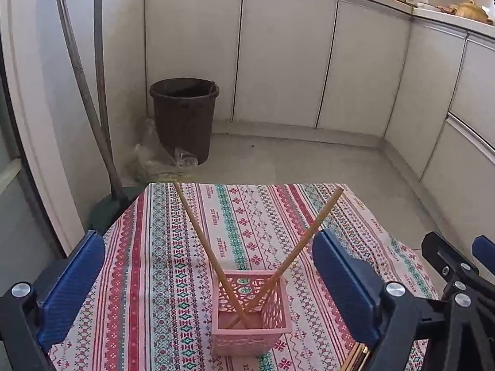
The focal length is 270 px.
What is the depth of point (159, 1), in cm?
96.8
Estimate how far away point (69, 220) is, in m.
0.405
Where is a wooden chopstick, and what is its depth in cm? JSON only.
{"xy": [233, 300], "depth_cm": 26.3}
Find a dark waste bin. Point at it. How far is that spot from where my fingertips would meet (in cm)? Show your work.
Where the fingertips would meet: pixel (209, 230), depth ≈ 13.1 cm
Dark waste bin: pixel (184, 102), depth ≈ 90.2 cm
Ahead = object depth − fingertip depth = 90.2 − 13.1 = 77.1 cm
Right of the fingertips ≈ -8.6 cm
Down from the fingertips ≈ -22.6 cm
Straight-line distance = √(ahead² + right² + down²) = √(77.1² + (-8.6)² + (-22.6)²) = 80.8 cm
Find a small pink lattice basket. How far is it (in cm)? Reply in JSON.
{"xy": [270, 322], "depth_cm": 26.6}
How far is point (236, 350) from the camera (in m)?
0.256
